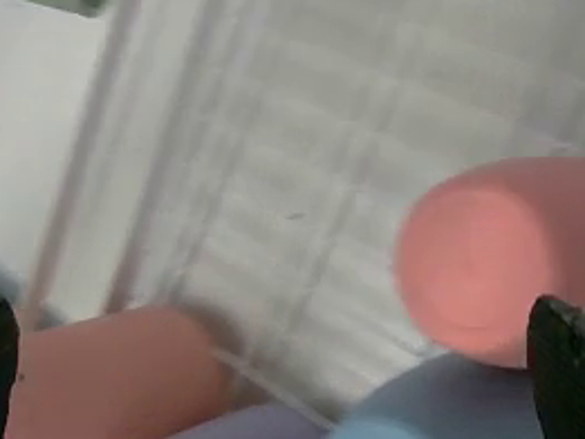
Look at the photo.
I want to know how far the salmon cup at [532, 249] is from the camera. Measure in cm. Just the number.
24.6
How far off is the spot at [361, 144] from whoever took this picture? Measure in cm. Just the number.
43.4
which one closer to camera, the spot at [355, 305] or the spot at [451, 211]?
spot at [451, 211]
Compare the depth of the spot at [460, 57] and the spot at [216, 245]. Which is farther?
spot at [216, 245]
